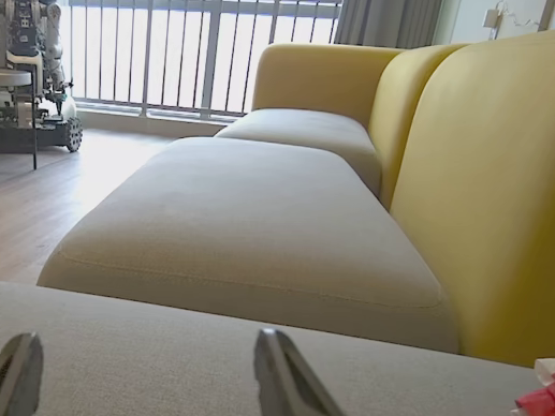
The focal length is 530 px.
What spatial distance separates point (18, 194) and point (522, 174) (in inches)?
77.27

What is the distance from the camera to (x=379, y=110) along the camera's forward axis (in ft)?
8.087

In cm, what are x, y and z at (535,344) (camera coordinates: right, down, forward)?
(28.6, 15.8, 66.5)

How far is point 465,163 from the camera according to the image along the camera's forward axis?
986mm

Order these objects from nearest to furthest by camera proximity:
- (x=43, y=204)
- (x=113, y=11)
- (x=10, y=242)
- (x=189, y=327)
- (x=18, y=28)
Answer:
1. (x=189, y=327)
2. (x=10, y=242)
3. (x=43, y=204)
4. (x=18, y=28)
5. (x=113, y=11)

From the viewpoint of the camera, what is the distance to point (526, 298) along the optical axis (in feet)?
2.208

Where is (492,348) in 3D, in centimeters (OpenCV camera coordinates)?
(25.3, 17.2, 69.3)

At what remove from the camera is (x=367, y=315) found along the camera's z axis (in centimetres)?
70.6

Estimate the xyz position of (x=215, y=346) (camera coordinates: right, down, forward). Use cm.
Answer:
(-4.8, 11.2, 42.3)

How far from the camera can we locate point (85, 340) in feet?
1.285

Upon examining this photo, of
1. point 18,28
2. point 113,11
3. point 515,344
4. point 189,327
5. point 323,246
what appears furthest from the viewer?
point 113,11

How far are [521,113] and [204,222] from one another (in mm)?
442

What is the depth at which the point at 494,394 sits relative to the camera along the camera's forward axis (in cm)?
43.1

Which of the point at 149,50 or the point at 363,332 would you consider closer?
the point at 363,332

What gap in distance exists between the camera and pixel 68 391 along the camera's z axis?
0.318 m

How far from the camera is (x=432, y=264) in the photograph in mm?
1004

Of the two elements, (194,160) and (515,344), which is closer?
(515,344)

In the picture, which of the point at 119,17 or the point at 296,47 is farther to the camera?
the point at 119,17

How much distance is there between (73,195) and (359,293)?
1.792m

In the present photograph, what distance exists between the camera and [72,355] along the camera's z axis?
363mm

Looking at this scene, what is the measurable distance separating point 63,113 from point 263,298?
111.83 inches

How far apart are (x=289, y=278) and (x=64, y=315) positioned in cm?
34.2

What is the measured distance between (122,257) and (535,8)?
171.8 centimetres
